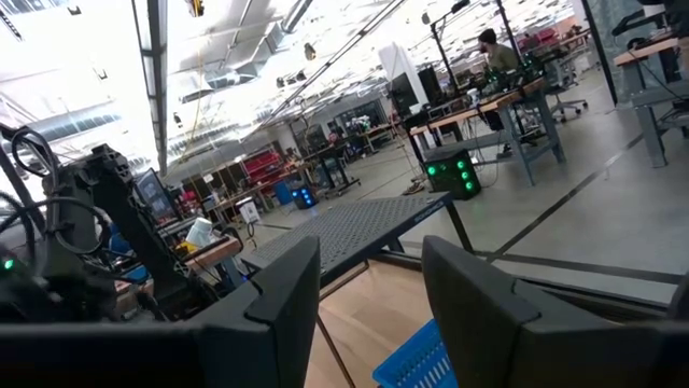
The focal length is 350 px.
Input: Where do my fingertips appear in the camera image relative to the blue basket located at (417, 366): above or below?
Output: above
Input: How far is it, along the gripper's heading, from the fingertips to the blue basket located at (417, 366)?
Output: 0.171m
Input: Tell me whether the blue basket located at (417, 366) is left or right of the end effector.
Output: right
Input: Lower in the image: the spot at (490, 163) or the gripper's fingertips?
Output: the gripper's fingertips
